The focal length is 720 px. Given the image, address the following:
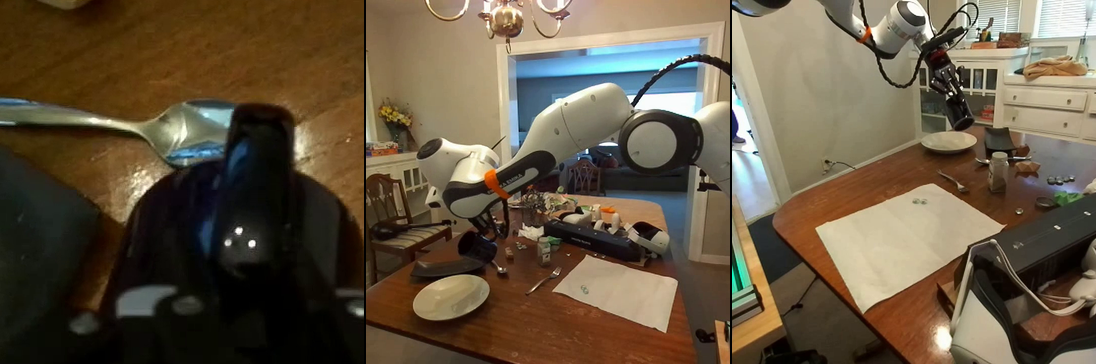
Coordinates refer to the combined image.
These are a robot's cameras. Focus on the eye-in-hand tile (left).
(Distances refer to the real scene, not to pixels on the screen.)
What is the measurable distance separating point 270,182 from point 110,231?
25.3 cm

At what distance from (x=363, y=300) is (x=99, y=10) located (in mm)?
331

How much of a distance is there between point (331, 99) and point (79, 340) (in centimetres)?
30.4

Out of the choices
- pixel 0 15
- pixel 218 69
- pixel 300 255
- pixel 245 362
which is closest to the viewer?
pixel 245 362

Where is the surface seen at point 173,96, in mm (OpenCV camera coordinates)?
(-6, -48, 410)

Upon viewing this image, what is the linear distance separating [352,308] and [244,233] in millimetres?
25

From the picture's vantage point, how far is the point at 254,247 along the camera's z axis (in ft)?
0.468

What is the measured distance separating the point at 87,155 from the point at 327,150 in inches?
5.21

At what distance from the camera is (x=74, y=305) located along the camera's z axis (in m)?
0.393

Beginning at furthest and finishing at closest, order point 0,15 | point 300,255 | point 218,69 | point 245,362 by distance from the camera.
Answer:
point 0,15 > point 218,69 > point 300,255 > point 245,362

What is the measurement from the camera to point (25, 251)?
37.8 centimetres

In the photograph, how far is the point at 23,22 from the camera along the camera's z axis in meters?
0.437

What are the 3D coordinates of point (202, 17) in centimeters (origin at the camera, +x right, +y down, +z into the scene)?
(1.0, -9.4, 41.7)

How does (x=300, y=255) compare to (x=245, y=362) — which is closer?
(x=245, y=362)

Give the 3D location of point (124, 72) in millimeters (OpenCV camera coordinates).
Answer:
(-34, -64, 419)

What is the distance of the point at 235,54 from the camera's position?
0.409 m

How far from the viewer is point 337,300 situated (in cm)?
13.5

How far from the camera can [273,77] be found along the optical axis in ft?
1.319

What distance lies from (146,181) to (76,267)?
6.6cm

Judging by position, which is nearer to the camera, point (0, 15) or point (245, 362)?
point (245, 362)

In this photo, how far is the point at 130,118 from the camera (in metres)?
0.412

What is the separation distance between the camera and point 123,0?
42.9 cm
